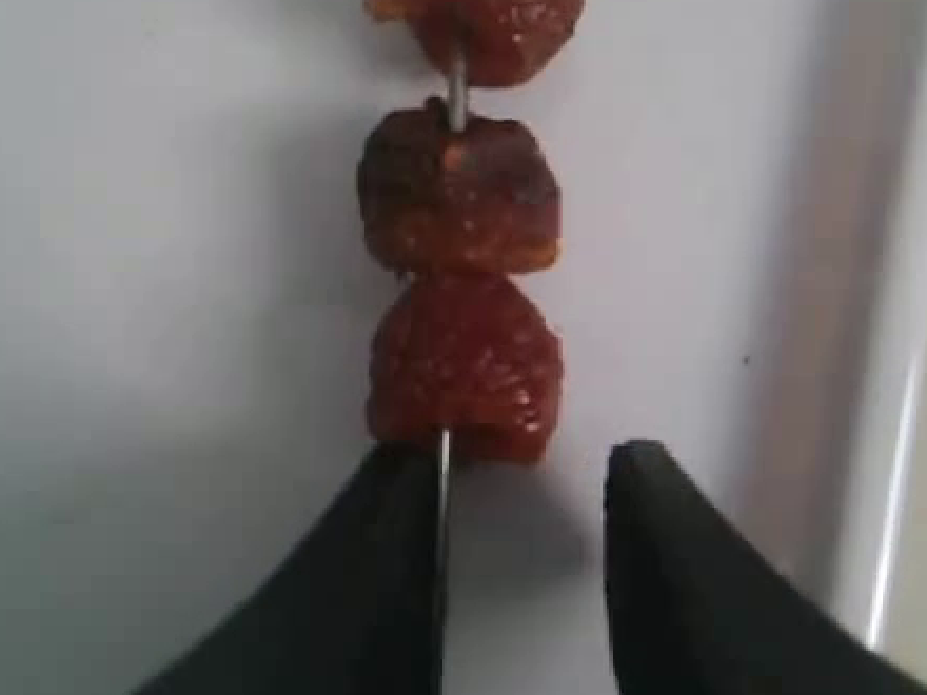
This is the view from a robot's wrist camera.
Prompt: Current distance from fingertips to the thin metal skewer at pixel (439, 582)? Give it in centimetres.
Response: about 1.1 cm

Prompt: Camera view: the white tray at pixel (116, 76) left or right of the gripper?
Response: left

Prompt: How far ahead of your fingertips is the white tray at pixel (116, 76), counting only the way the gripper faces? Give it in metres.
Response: about 0.050 m

